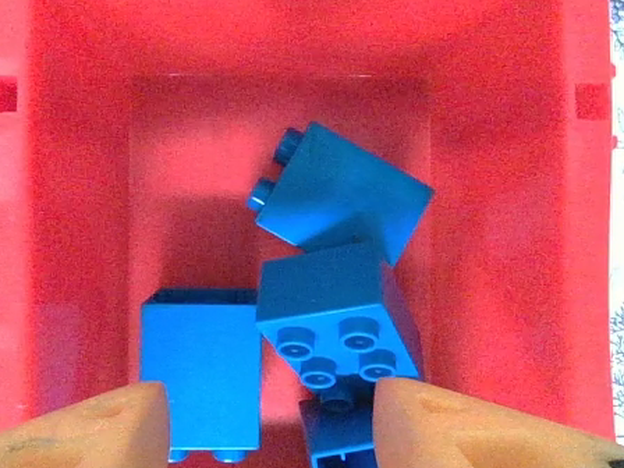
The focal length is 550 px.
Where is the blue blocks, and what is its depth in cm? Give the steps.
Position in the image: (340, 192)
Edge pixels: (281, 171), (408, 241)
Apparent size = √((408 − 281)² + (241 − 171)²) = 145 px
Real size ≈ 3.9 cm
Distance = focal length × real size ÷ apparent size = 550 × 3.9 ÷ 145 = 14.8 cm
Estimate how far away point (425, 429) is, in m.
0.07
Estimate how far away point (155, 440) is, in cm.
8.3
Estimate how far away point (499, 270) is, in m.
0.13
